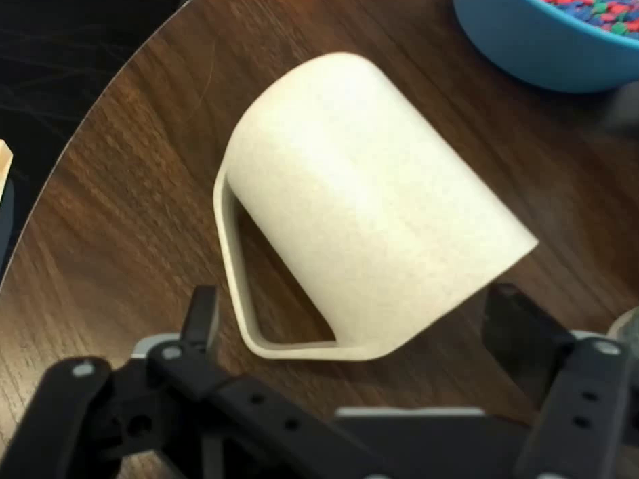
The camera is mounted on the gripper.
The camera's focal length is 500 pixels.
distance camera to the large cream-beige mug cup = 15.5 centimeters.
the large cream-beige mug cup est. width = 10.6 centimeters.
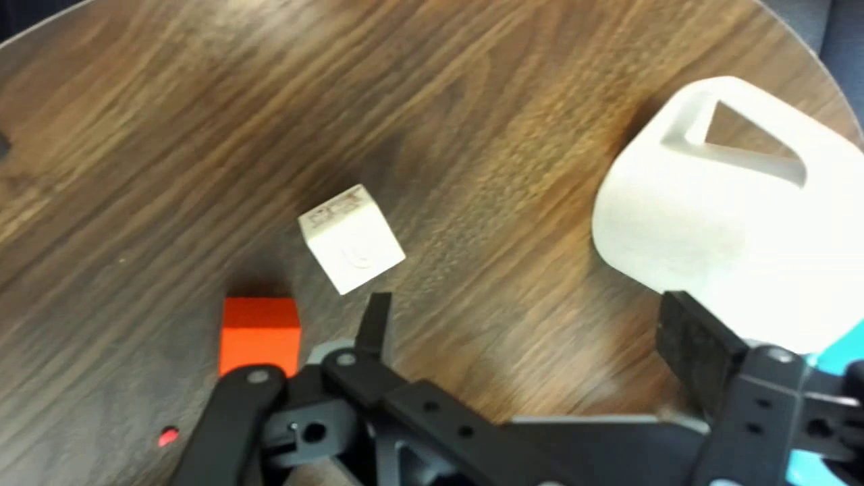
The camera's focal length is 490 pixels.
distance camera to the red block at (260, 333) = 19.5 centimeters.
the small pale block at (355, 244) est. width = 3.1 centimeters.
